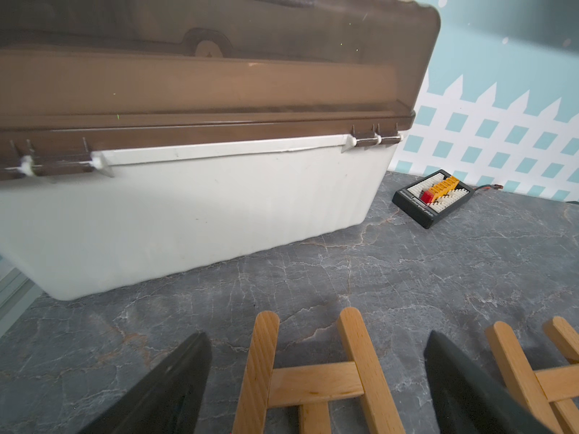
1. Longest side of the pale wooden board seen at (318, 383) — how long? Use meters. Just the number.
0.061
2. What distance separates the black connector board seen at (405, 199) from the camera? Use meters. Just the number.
0.355
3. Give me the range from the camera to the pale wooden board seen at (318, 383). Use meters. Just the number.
0.161
